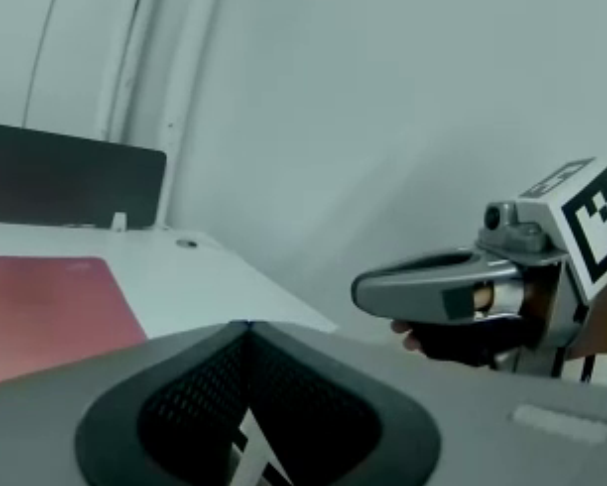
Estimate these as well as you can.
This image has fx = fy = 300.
Looking through the camera, the surface at [300, 46] is about 769mm away.
The estimated depth of the surface at [225, 4] from the camera is 813mm.
Relative to the camera, the surface at [46, 52] sits at a depth of 507mm.
The range from the camera to the surface at [72, 328] is 370mm.
In terms of distance to the camera, between the surface at [326, 288] and the surface at [181, 235] the larger belongs to the surface at [181, 235].
The surface at [207, 14] has a depth from the camera of 738mm.
